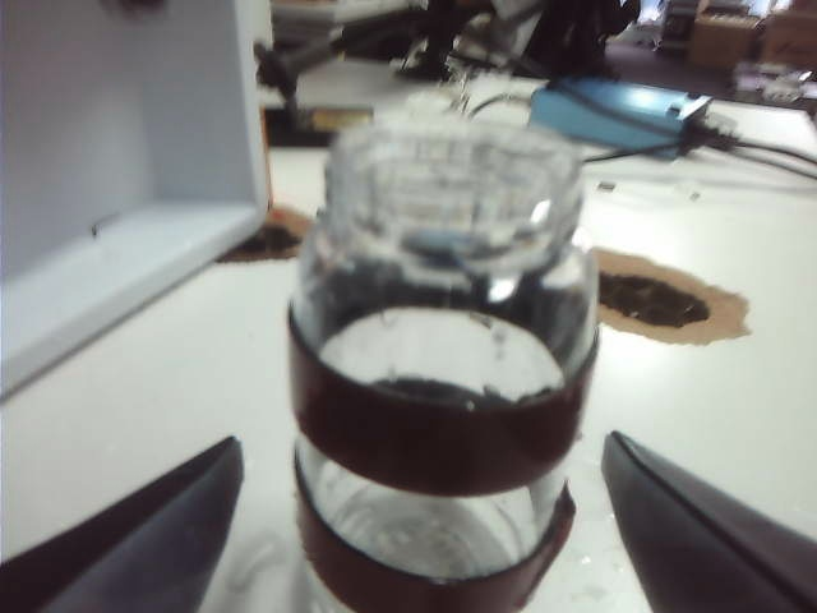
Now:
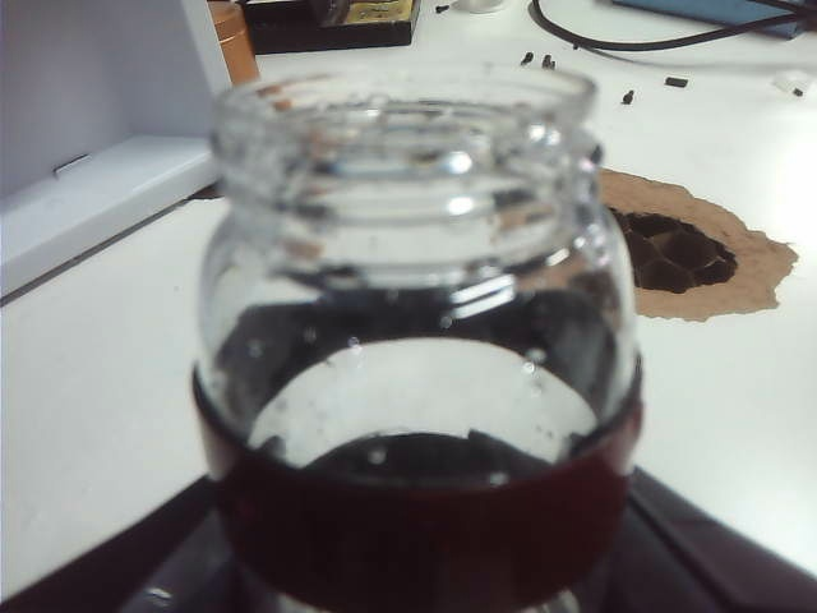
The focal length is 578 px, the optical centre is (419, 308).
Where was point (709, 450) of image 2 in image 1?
[745, 434]
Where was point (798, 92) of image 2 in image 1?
[696, 195]
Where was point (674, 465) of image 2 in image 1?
[727, 447]
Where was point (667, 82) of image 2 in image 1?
[600, 186]
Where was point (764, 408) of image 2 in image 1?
[769, 401]
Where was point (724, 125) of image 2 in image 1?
[656, 216]
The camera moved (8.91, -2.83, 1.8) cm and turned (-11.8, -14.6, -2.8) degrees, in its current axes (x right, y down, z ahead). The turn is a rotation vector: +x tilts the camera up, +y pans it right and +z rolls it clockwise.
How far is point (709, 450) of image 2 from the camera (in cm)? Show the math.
Match in image 1: (745, 434)
Lens distortion: small
Without the rotation = (745, 434) rotated by (11.8, 14.6, 2.8) degrees = (957, 348)
Disparity in x = 957 - 709 = 248 px
Pixels from centre = 957 - 419 = 538 px
Depth = (focal length * move right - pixels from centre * move ahead) / disparity = (578 * 8.91 - 538 * 1.8) / 248 = (5149.98 - 968.4) / 248 = 4181.58 / 248 = 16.9 cm
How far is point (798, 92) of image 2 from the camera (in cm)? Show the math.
Match in image 1: (696, 195)
Lens distortion: small
Without the rotation = (696, 195) rotated by (11.8, 14.6, 2.8) degrees = (949, 50)
Disparity in x = 949 - 798 = 151 px
Pixels from centre = 949 - 419 = 530 px
Depth = (focal length * move right - pixels from centre * move ahead) / disparity = (578 * 8.91 - 530 * 1.8) / 151 = (5149.98 - 954) / 151 = 4195.98 / 151 = 27.8 cm
